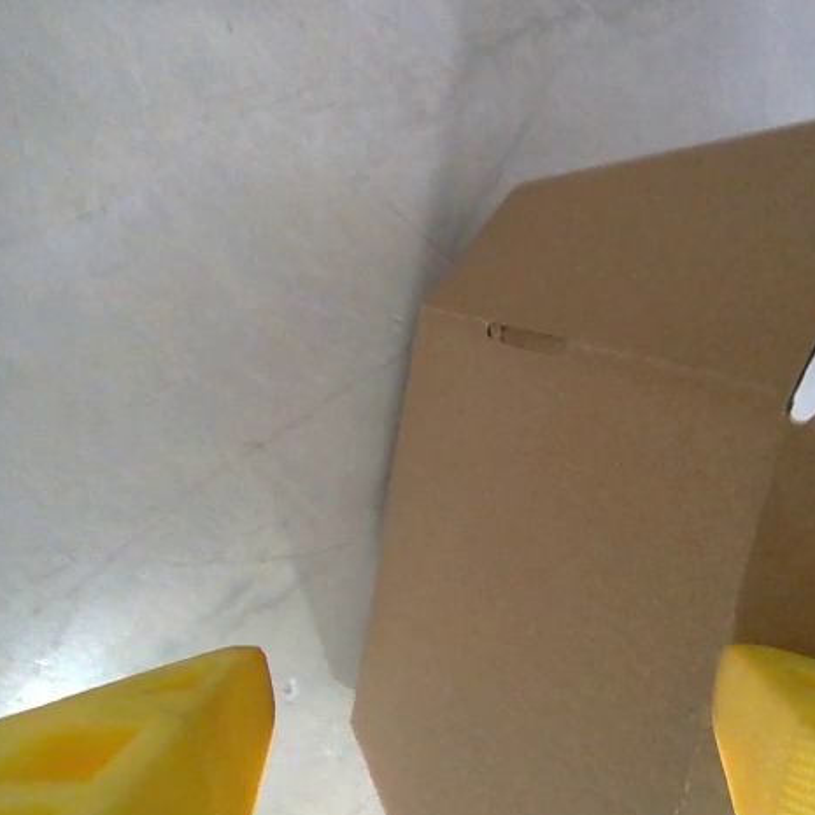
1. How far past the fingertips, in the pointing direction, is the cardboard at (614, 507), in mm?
34 mm
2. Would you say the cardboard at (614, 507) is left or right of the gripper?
right
